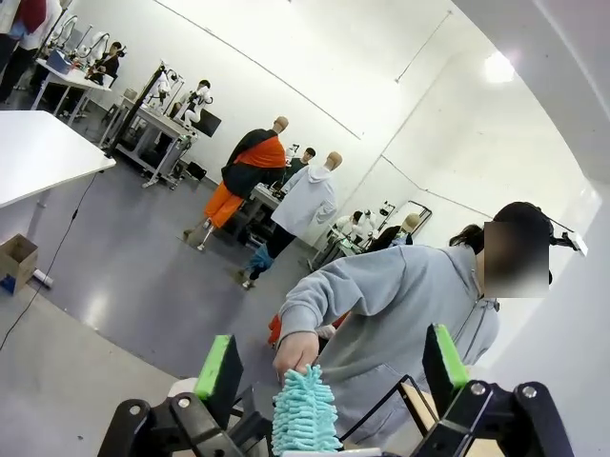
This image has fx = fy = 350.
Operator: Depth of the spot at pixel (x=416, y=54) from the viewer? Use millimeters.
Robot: 5352 mm
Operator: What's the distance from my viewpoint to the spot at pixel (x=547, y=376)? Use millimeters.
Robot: 2045 mm
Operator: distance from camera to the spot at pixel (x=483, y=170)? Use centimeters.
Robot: 466.0 cm
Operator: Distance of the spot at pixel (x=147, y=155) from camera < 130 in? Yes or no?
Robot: no
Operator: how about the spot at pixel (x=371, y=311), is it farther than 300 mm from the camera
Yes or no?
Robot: yes
